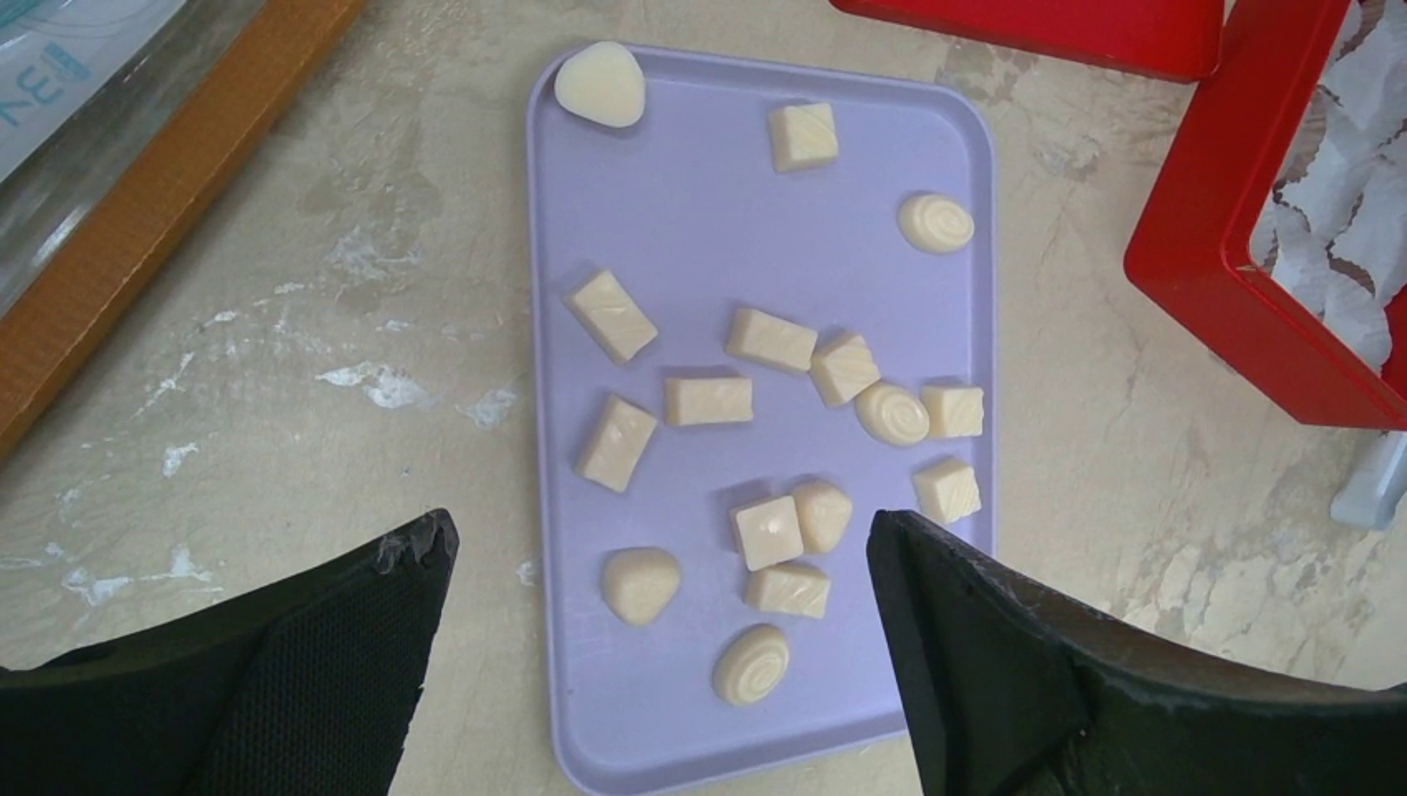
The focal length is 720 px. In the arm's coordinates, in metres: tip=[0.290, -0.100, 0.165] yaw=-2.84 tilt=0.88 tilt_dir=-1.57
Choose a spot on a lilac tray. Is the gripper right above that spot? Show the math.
Lilac tray: pixel (697, 232)
Going straight down, the gripper lands at: (566, 465)
Offset right in the picture ≈ 0.053 m
Offset up in the picture ≈ 0.098 m
Picture right, in the arm's axes = (cos(yaw), sin(yaw)) = (cos(-2.84), sin(-2.84)) = (-0.955, -0.297)
Picture up, in the arm's axes = (-sin(yaw), cos(yaw)) = (0.297, -0.955)
Move = offset right · picture right + offset up · picture up = 0.053 · (-0.955, -0.297) + 0.098 · (0.297, -0.955) = (-0.022, -0.109) m
Target = tip + move = (0.290, -0.100) + (-0.022, -0.109) = (0.268, -0.209) m
Distance to move = √((-0.022)² + (-0.109)²) = 0.111 m
Lined up (within 0.02 m)? 0.111 ≥ 0.02, so no
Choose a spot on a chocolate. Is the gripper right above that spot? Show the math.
Chocolate: pixel (709, 398)
Going straight down, the gripper lands at: (566, 465)
Offset right in the picture ≈ 0.056 m
Offset up in the picture ≈ 0.028 m
Picture right, in the arm's axes = (cos(yaw), sin(yaw)) = (cos(-2.84), sin(-2.84)) = (-0.955, -0.297)
Picture up, in the arm's axes = (-sin(yaw), cos(yaw)) = (0.297, -0.955)
Move = offset right · picture right + offset up · picture up = 0.056 · (-0.955, -0.297) + 0.028 · (0.297, -0.955) = (-0.045, -0.043) m
Target = tip + move = (0.290, -0.100) + (-0.045, -0.043) = (0.245, -0.143) m
Distance to move = √((-0.045)² + (-0.043)²) = 0.062 m
Lined up (within 0.02 m)? 0.062 ≥ 0.02, so no
